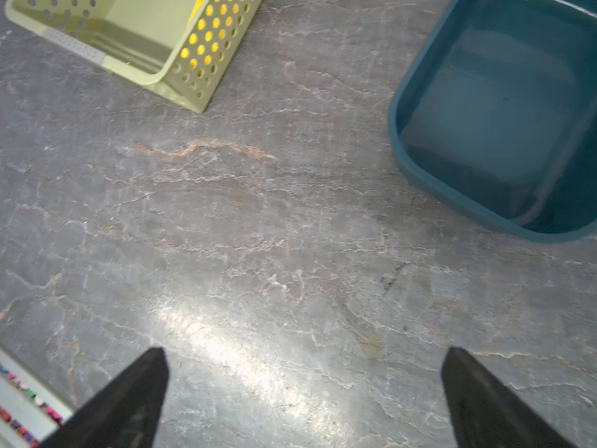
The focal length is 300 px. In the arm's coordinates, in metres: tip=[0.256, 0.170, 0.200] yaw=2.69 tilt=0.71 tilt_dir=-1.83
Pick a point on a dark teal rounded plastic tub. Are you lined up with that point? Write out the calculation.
Dark teal rounded plastic tub: pixel (542, 86)
Where the gripper would land if lowered vertically: (334, 301)
Offset right in the picture ≈ 0.199 m
Offset up in the picture ≈ 0.181 m
Picture right, in the arm's axes = (cos(yaw), sin(yaw)) = (cos(2.69), sin(2.69)) = (-0.900, 0.436)
Picture up, in the arm's axes = (-sin(yaw), cos(yaw)) = (-0.436, -0.900)
Move = offset right × picture right + offset up × picture up = 0.199 × (-0.900, 0.436) + 0.181 × (-0.436, -0.900) = (-0.258, -0.076) m
New position = tip + move = (0.256, 0.170) + (-0.258, -0.076) = (-0.002, 0.094) m
Distance to move = √((-0.258)² + (-0.076)²) = 0.269 m
Lined up (within 0.02 m)? 0.269 ≥ 0.02, so no
